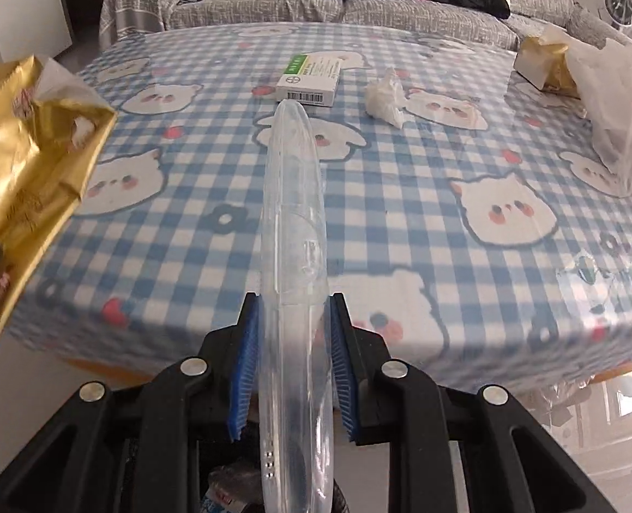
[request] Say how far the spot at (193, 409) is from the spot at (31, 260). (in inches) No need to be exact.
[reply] Somewhere around 6 inches.
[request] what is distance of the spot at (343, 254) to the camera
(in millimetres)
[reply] The spot at (343, 254) sits about 221 millimetres away.
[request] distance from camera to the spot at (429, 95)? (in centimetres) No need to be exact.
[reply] Approximately 36 centimetres.
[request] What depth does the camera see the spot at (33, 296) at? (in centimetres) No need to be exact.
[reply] 19 centimetres from the camera.
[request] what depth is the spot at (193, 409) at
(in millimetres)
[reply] The spot at (193, 409) sits about 67 millimetres away.
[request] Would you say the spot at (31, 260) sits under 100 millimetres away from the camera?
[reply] No.
